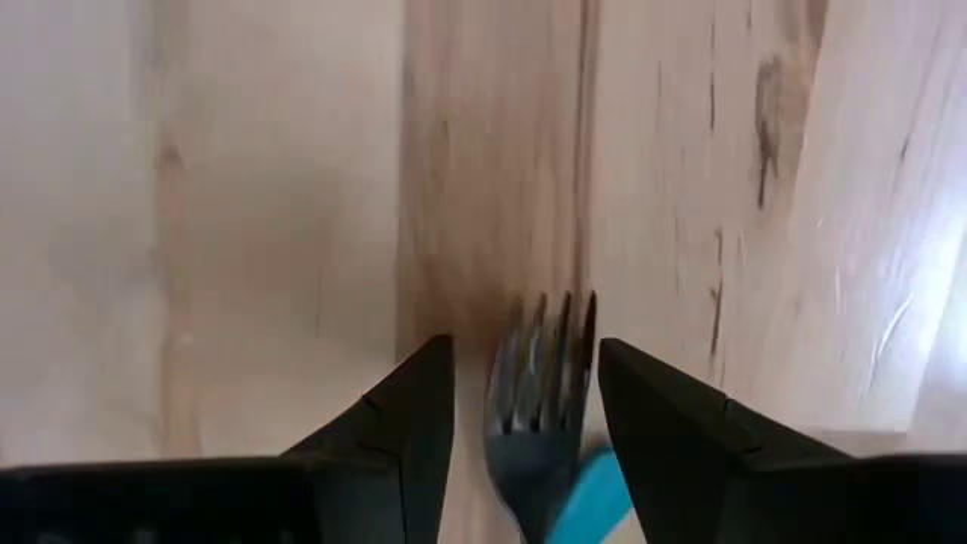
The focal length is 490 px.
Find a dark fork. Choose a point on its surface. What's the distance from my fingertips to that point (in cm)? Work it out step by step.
Where the fingertips would meet: at (540, 354), depth ≈ 10.9 cm
Dark fork: at (541, 369), depth ≈ 11.6 cm
Ahead = object depth − fingertip depth = 11.6 − 10.9 = 0.7 cm
Right of the fingertips ≈ 0.1 cm
Down from the fingertips ≈ 0.5 cm
Total distance = √(ahead² + right² + down²) = √(0.7² + 0.1² + 0.5²) = 0.9 cm
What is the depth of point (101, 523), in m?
0.04
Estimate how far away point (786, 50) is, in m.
0.11
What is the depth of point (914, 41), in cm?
10.7
